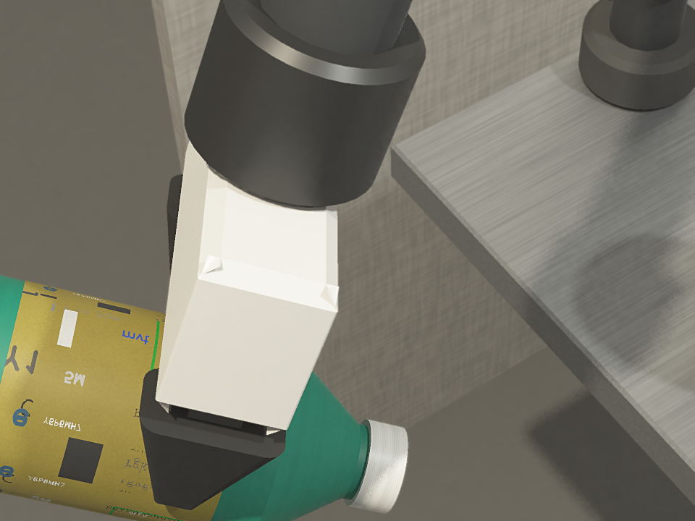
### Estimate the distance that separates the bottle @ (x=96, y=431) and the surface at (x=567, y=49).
That's roughly 97.6cm.

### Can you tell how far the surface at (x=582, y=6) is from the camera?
Roughly 135.5cm.

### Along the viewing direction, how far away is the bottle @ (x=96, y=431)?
It's 48.0cm away.

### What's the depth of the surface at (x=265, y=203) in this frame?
That's 42.9cm.

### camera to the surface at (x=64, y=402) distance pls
Its depth is about 47.8cm.

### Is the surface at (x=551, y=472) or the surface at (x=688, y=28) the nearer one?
The surface at (x=688, y=28) is closer to the camera.

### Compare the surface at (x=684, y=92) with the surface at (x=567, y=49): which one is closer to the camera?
That would be the surface at (x=684, y=92).

